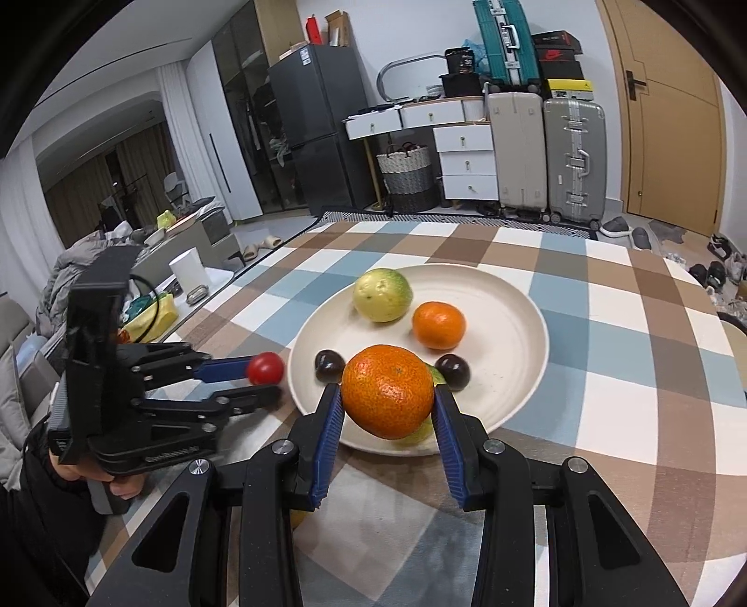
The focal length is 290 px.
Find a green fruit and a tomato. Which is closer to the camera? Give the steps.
Green fruit: pixel (382, 293), depth ≈ 25.7 cm
Tomato: pixel (265, 367), depth ≈ 19.9 cm
Compare the depths: 19.9 < 25.7
Answer: tomato
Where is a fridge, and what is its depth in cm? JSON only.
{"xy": [317, 83], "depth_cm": 159.8}
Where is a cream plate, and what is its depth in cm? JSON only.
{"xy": [504, 346], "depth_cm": 22.7}
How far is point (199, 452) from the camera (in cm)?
11.8
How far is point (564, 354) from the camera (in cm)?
21.1
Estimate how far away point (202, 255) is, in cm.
128.0
